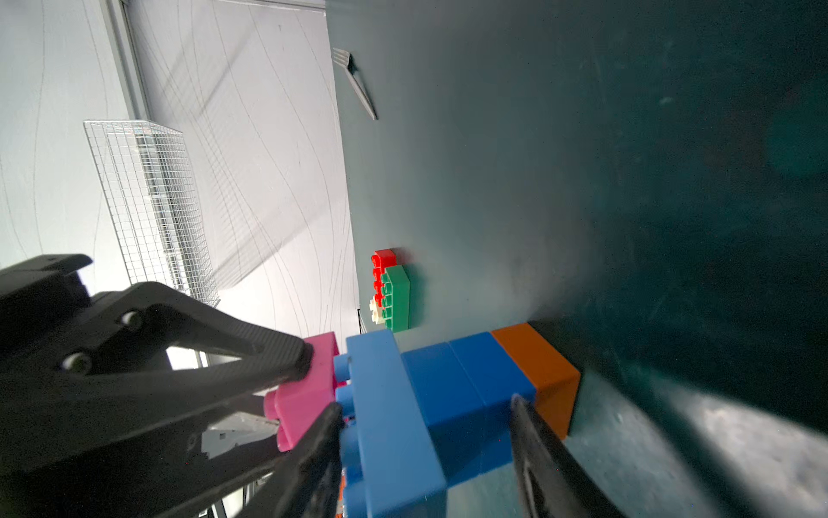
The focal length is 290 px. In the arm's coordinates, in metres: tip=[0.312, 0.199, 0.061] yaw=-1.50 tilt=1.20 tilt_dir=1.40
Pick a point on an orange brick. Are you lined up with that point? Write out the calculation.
Orange brick: pixel (544, 365)
Going straight down, the gripper lands at: (551, 380)
Gap right in the picture ≈ 0.005 m (measured parallel to the ground, though from here the point appears left of the landing spot)
Gap up in the picture ≈ 0.012 m
Picture right, in the arm's axes = (cos(yaw), sin(yaw)) = (cos(-1.50), sin(-1.50)) = (0.071, -0.997)
Picture up, in the arm's axes = (-sin(yaw), cos(yaw)) = (0.997, 0.071)
Move = gap right * picture right + gap up * picture up = 0.005 * (0.071, -0.997) + 0.012 * (0.997, 0.071) = (0.012, -0.004) m
Goal = tip + move = (0.312, 0.199) + (0.012, -0.004) = (0.324, 0.195) m
Length of the move = sqrt(0.012^2 + (-0.004)^2) = 0.013 m
Lined up (within 0.02 m)? 0.013 < 0.02, so yes
